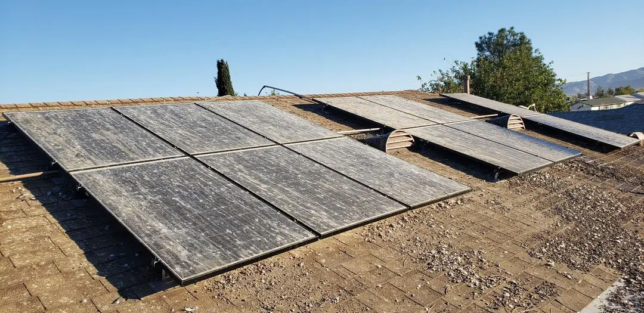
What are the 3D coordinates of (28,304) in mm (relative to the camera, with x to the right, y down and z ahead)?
(-2904, 1468, 4758)

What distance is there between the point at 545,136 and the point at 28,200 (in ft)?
51.7

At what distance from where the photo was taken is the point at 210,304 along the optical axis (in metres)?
5.18

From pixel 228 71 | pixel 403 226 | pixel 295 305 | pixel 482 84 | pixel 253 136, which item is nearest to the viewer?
pixel 295 305

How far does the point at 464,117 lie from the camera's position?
16719 mm

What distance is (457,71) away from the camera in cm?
6419

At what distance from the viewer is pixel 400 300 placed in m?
5.80

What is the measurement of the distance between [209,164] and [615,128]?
22.2 m

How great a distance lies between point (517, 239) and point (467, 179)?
9.90 feet

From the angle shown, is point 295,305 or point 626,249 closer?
point 295,305

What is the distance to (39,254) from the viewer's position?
5625mm

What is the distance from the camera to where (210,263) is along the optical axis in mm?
5227

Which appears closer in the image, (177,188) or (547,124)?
(177,188)

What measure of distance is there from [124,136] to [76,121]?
4.05 ft

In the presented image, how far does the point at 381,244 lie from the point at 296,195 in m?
1.47

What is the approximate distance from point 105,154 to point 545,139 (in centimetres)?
1421

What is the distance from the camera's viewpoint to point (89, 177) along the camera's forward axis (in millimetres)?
6625

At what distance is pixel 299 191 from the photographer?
7.51 meters

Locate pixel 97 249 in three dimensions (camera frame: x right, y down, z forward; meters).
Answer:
(-2.74, 1.13, 5.87)

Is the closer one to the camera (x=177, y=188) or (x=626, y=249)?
(x=177, y=188)

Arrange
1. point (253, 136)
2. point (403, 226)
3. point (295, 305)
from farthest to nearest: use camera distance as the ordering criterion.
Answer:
point (253, 136) → point (403, 226) → point (295, 305)

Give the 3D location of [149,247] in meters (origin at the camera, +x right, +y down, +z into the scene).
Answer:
(-1.88, 0.99, 5.26)

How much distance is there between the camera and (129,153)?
7.71 m
